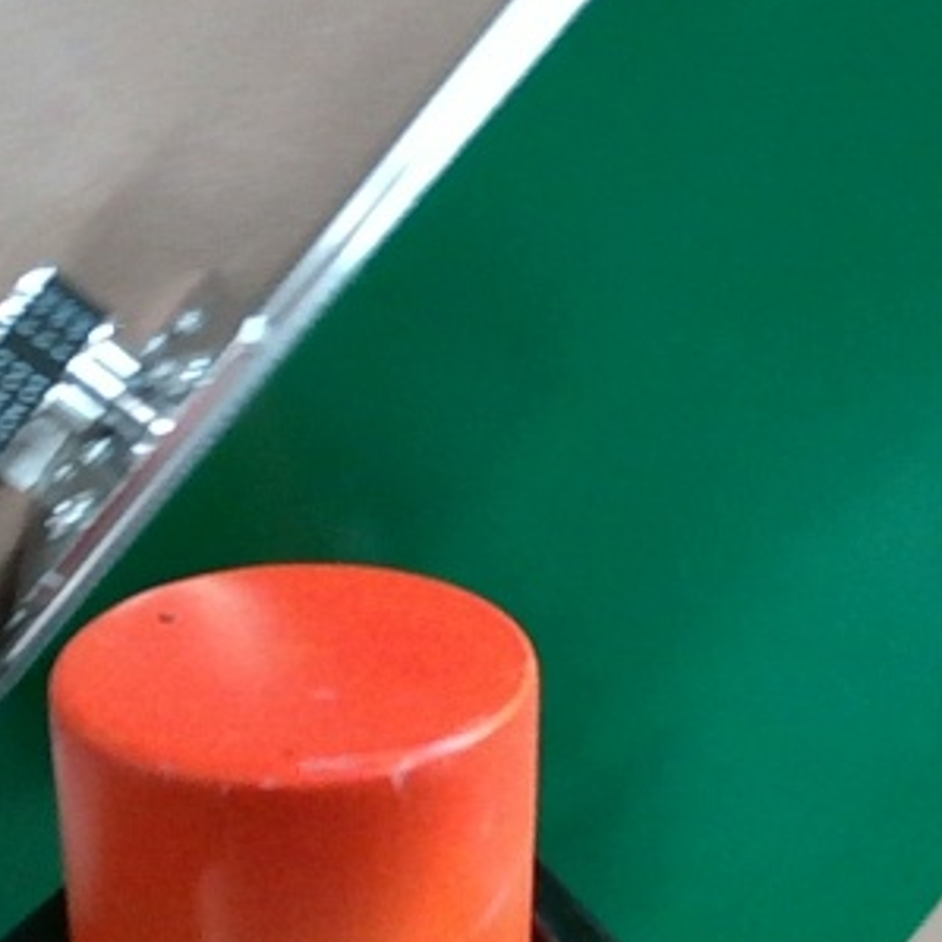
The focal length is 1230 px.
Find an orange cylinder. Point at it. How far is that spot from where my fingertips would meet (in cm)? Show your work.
Where the fingertips would meet: pixel (323, 884), depth ≈ 16.4 cm
Orange cylinder: pixel (297, 748), depth ≈ 9.7 cm
Forward = object depth - fingertip depth = 9.7 - 16.4 = -6.7 cm
Right of the fingertips ≈ 0.2 cm
Down from the fingertips ≈ -3.6 cm
Distance = sqrt(forward^2 + right^2 + down^2) = sqrt((-6.7)^2 + 0.2^2 + (-3.6)^2) = 7.6 cm
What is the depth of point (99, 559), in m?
0.156
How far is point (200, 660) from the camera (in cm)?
11.3
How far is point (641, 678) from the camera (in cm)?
18.0
